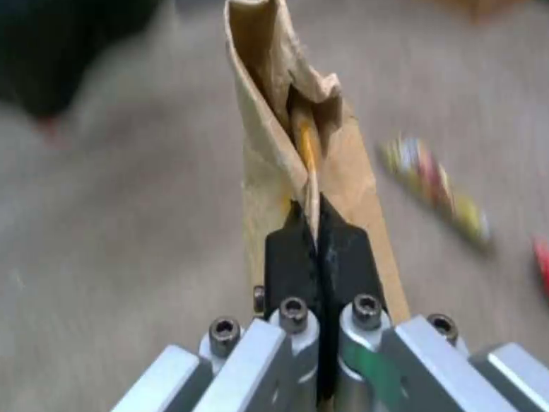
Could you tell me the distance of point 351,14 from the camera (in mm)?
932

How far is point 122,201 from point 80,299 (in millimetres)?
129

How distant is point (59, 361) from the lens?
35.1cm

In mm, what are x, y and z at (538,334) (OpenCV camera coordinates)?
(302, 110, 384)

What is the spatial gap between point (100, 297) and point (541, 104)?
0.827 meters

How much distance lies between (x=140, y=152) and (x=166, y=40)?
0.330m

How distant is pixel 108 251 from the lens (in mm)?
438

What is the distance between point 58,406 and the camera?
0.325 meters

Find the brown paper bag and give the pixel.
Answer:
(290, 131)

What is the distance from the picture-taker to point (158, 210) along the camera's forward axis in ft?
1.586

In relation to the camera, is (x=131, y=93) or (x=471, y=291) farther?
(x=131, y=93)

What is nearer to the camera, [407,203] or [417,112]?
[407,203]

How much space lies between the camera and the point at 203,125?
0.607m

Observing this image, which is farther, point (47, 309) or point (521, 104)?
point (521, 104)

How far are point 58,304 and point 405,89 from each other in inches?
25.97

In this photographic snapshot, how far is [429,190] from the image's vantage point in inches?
20.11

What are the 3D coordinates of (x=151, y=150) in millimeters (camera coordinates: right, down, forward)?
(-199, -67, 562)

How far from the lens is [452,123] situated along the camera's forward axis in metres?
0.639
